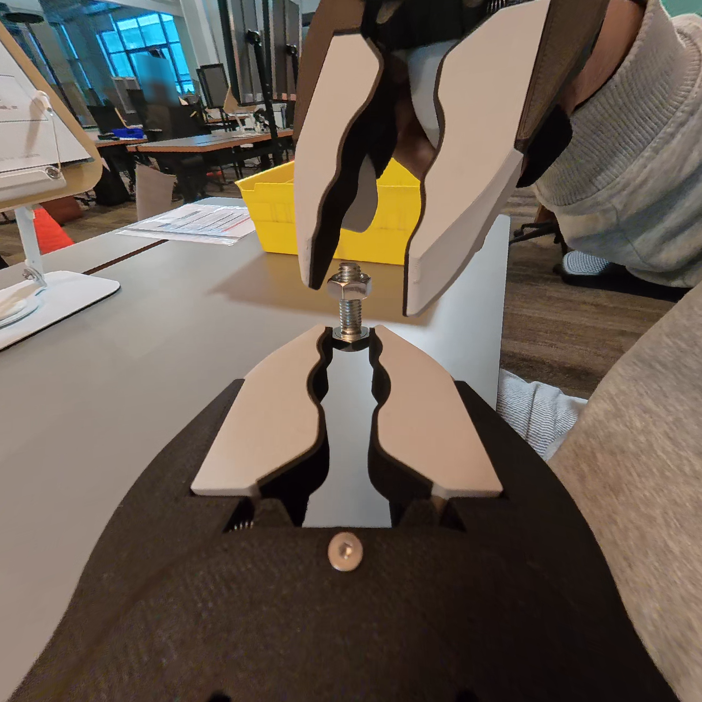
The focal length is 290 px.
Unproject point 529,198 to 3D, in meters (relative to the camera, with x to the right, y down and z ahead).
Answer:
(1.889, -1.611, 3.108)

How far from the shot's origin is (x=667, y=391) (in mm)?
170

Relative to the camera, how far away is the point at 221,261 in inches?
18.39

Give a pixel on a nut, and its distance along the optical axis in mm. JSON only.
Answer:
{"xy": [349, 286], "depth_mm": 117}

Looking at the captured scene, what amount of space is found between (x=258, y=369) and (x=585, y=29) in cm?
13.1

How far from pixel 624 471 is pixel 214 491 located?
21.6 cm

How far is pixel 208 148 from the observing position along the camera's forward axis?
6.328 feet

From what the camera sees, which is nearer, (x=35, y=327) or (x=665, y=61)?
(x=665, y=61)

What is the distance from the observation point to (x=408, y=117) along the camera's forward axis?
140mm

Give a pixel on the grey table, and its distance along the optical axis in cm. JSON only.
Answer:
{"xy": [133, 361], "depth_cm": 28.8}

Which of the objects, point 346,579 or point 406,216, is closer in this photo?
point 346,579

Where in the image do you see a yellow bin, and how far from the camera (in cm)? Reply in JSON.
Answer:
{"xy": [273, 212], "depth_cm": 41.8}

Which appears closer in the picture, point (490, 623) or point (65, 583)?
point (490, 623)

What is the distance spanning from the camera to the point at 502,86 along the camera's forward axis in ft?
0.278

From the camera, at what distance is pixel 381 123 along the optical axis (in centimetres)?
11.5

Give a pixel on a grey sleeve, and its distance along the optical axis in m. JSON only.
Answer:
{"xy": [626, 159], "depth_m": 0.176}

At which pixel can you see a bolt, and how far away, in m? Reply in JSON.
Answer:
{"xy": [350, 311], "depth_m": 0.125}

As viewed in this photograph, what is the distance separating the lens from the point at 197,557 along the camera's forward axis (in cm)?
4.9

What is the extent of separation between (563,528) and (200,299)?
0.407 m

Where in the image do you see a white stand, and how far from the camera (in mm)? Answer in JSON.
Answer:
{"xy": [57, 296], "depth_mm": 394}

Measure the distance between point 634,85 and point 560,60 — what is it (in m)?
0.125

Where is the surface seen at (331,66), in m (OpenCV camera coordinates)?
(-0.008, -0.107, 0.111)

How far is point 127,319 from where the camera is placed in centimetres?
34.9
